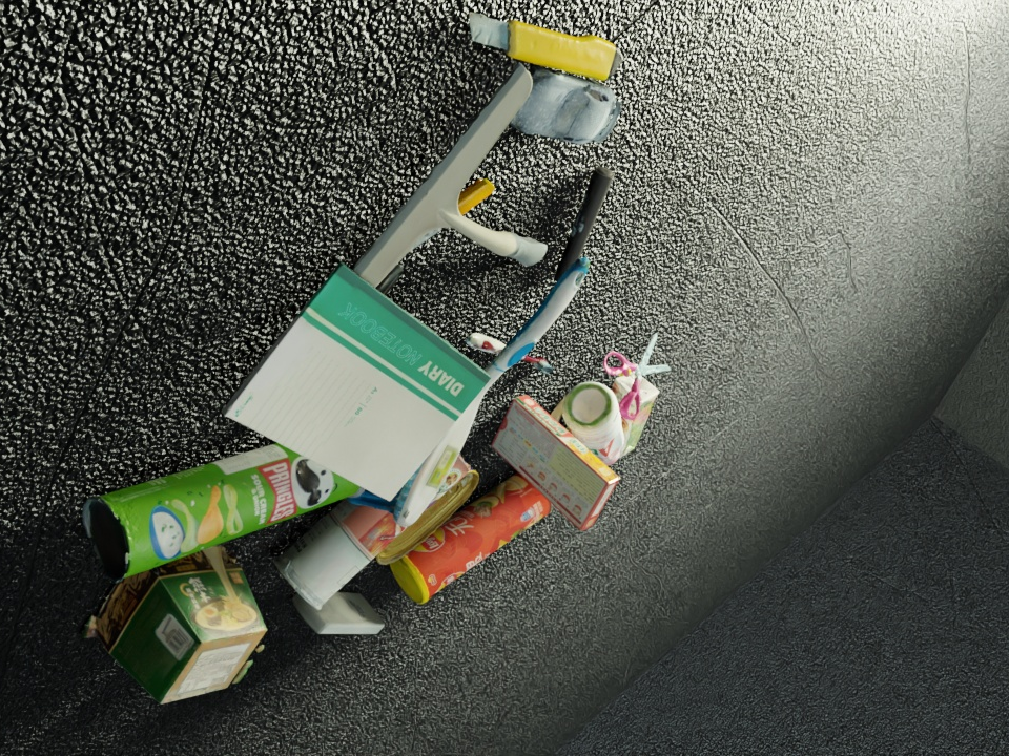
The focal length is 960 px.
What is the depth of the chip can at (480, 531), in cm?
122.1
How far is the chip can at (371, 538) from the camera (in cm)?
100.9
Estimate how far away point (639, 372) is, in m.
1.246
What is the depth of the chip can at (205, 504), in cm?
82.0
